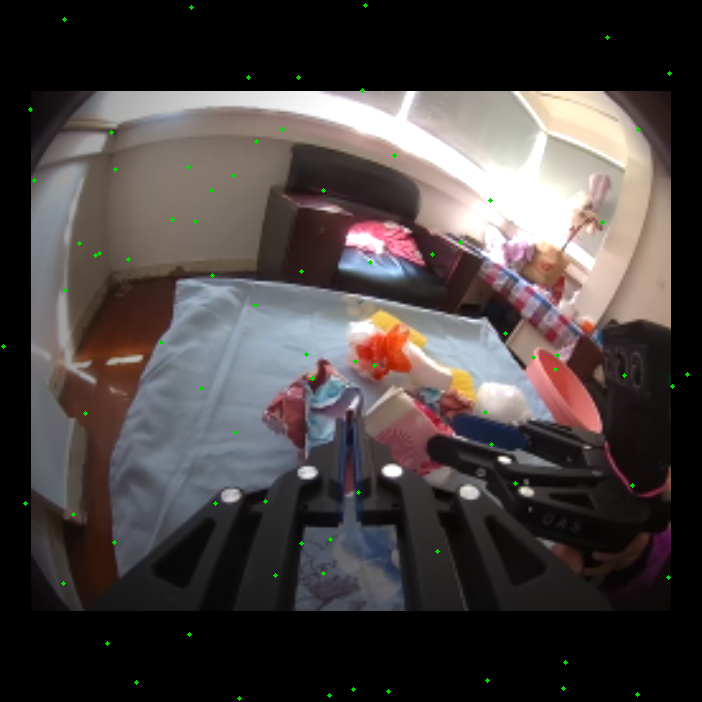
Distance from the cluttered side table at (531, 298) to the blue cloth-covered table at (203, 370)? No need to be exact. approximately 168 centimetres
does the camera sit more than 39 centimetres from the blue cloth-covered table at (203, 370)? no
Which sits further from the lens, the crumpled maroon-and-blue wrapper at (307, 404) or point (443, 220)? point (443, 220)
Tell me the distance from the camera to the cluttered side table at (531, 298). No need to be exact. approximately 120 centimetres
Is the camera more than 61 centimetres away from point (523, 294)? yes
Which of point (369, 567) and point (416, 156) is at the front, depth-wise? point (369, 567)
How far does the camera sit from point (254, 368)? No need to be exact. approximately 22 centimetres
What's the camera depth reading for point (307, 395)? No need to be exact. approximately 16 centimetres
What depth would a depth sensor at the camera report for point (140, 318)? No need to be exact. approximately 81 centimetres
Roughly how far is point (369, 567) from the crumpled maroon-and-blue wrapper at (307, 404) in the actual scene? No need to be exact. approximately 12 centimetres
